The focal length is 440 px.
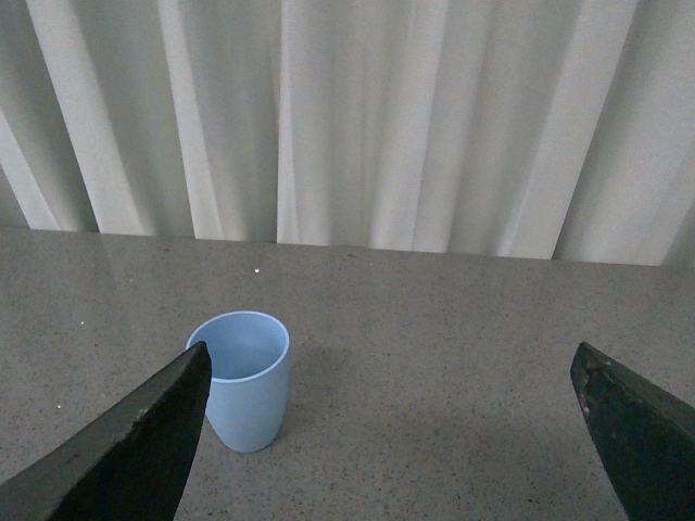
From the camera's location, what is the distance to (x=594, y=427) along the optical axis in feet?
0.301

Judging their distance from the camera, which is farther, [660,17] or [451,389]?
[660,17]

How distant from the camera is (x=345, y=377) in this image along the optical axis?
1.485 ft

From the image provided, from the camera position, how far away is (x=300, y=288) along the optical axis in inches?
23.30

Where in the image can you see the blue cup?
(247, 376)

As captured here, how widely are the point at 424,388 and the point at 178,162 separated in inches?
18.84

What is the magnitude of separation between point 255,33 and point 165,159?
9.14 inches

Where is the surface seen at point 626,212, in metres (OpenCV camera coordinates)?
(0.401, -0.079, 0.618)

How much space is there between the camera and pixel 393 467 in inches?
14.46

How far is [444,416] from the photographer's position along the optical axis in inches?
16.29

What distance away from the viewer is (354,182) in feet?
2.130

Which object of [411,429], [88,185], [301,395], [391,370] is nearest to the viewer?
[411,429]

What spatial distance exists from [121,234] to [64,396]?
1.157ft

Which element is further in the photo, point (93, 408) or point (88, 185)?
point (88, 185)

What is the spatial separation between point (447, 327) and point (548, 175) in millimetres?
259

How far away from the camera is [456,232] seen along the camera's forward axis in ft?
2.223

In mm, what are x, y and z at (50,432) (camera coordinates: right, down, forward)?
(-264, 148, 382)

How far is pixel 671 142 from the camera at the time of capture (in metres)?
0.550
